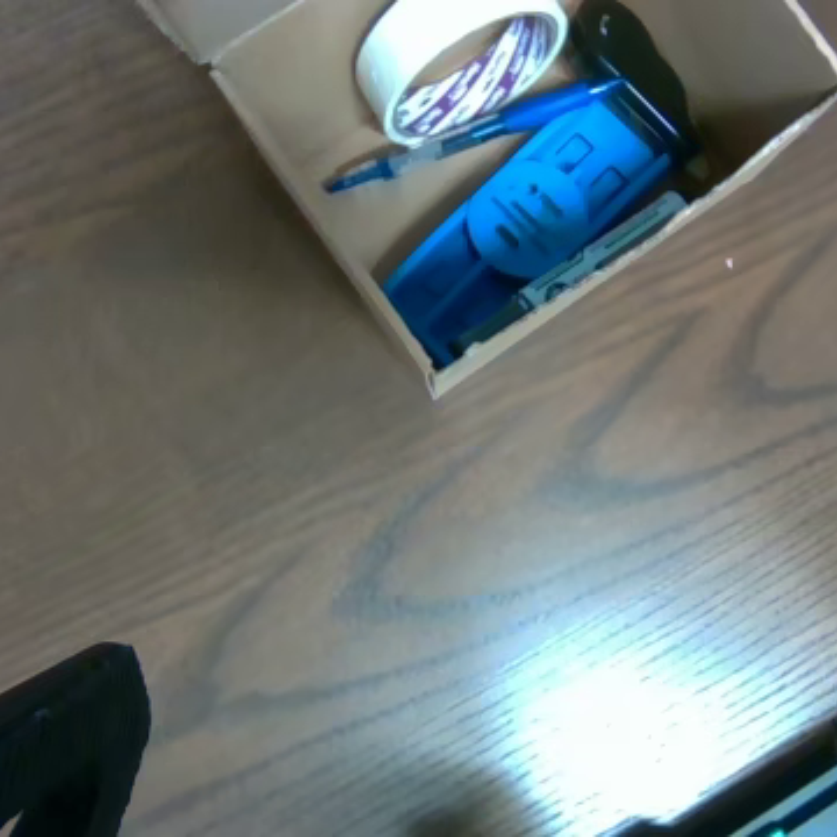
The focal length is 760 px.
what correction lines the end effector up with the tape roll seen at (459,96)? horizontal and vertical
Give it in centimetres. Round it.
1 to the left, then 5 up

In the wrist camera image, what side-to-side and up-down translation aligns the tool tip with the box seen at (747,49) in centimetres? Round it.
11 to the right, then 7 up

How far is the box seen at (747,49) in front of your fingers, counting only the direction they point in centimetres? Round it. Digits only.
27

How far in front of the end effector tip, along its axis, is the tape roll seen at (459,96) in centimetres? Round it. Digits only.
29

